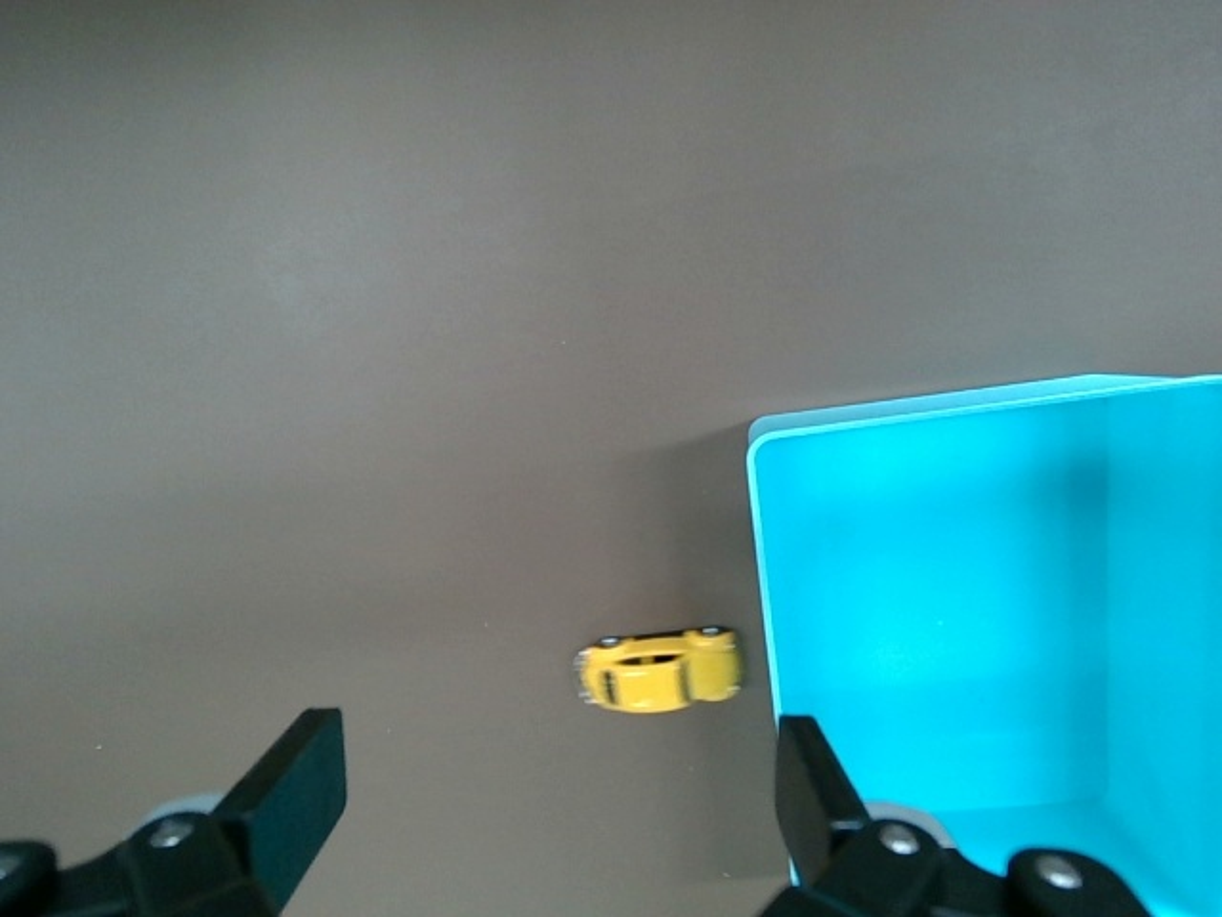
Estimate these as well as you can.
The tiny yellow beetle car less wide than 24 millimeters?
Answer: Nope
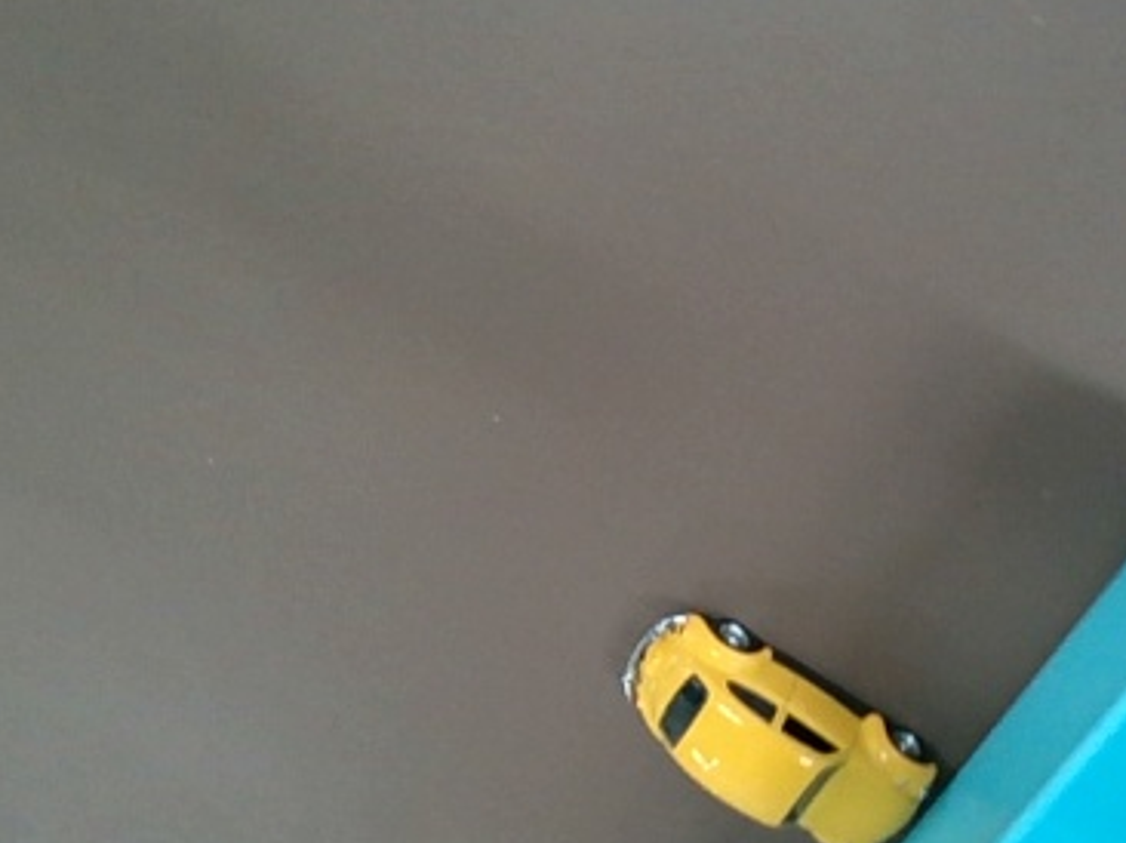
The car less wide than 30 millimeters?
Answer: Nope
